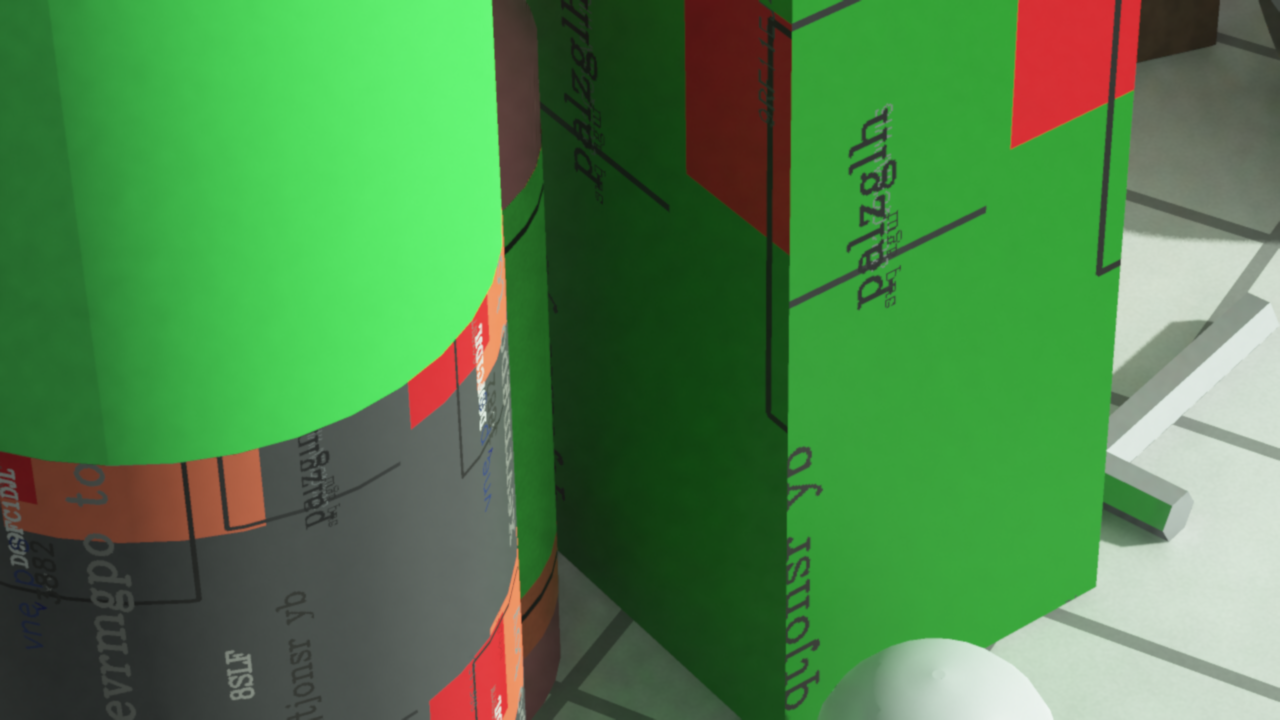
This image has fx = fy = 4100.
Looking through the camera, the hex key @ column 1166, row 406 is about 72.6cm away.
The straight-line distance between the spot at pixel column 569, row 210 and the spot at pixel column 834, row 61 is 8.1cm.
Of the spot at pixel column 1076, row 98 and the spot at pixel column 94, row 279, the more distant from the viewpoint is the spot at pixel column 1076, row 98.
